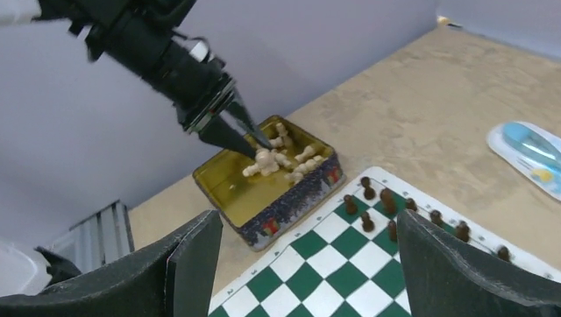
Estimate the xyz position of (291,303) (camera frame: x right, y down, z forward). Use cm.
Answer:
(1.3, 16.6, 42.9)

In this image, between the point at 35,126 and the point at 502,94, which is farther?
the point at 35,126

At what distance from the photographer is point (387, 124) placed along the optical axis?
0.60 m

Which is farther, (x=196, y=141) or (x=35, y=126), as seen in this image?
(x=196, y=141)

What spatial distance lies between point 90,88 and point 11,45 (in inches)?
4.10

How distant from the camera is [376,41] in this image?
0.76m

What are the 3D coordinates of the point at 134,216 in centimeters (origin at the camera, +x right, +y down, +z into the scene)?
(-24.9, 10.1, 67.0)

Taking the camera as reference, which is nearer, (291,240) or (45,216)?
(291,240)

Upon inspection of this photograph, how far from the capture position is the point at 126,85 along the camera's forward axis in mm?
623

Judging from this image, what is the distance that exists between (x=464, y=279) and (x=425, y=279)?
1.12 inches

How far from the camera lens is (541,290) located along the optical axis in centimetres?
6.5

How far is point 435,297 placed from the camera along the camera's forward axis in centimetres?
9.8

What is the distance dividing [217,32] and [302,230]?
35.2 cm

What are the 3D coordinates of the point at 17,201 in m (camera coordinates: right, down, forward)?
(-0.423, 0.071, 0.641)

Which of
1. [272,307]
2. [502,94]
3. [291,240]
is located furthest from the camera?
[502,94]

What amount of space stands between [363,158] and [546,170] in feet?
0.78

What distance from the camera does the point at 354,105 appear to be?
2.193 ft

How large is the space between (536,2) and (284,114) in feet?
1.51

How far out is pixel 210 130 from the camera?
0.43 m

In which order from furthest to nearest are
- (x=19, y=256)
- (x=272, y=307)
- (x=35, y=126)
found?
(x=35, y=126), (x=272, y=307), (x=19, y=256)

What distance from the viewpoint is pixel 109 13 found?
0.36 meters

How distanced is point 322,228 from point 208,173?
21.7 centimetres

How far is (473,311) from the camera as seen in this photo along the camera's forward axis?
0.07 metres
